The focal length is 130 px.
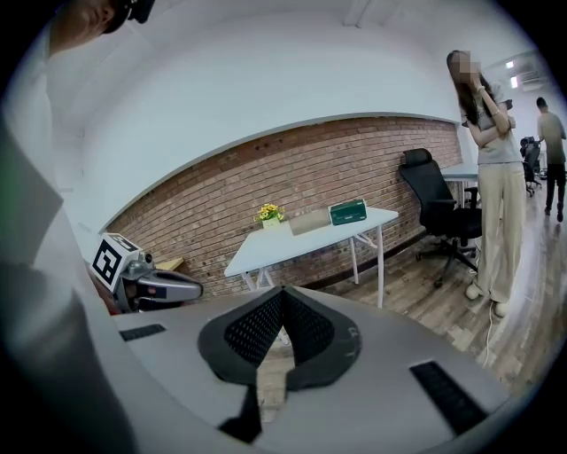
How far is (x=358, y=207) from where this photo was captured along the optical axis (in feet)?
1.78

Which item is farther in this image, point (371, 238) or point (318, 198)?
point (371, 238)

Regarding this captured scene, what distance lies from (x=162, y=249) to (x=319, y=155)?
1.73 metres

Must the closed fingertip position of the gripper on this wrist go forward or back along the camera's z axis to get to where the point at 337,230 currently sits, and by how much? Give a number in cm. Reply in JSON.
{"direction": "forward", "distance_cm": 44.5}

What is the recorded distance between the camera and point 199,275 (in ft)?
3.79

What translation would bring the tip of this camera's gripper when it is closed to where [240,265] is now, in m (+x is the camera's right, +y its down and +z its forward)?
(-0.175, 0.117, 0.424)

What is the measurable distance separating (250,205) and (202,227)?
0.47 metres

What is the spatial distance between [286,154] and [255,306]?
3.569ft

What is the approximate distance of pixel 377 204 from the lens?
109.9 centimetres

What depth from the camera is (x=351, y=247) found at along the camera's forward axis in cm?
103.3

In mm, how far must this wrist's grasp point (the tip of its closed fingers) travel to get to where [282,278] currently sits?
1185

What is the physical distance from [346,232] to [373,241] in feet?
3.07

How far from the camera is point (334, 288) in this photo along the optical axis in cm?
116.4

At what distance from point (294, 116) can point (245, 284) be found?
145.9cm

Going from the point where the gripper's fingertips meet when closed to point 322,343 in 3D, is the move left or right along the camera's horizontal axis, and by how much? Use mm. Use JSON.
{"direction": "right", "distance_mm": 27}

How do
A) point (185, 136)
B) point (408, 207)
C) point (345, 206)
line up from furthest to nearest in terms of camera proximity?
point (408, 207)
point (185, 136)
point (345, 206)

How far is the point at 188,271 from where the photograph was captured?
1.14 meters

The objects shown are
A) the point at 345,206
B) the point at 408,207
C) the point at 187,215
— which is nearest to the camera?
the point at 345,206

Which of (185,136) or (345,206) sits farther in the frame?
(185,136)

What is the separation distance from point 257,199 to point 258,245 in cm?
44.9

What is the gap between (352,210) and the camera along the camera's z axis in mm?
558

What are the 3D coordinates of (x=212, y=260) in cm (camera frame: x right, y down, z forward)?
(-66.2, 32.7, 112.6)

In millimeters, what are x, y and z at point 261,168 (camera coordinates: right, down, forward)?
(-175, -434, 994)

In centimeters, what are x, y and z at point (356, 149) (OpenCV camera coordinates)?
(62.5, -65.1, 99.1)

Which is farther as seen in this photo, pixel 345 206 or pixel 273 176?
pixel 273 176

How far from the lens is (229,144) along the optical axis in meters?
0.85

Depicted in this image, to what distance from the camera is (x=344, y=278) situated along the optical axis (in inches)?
47.92
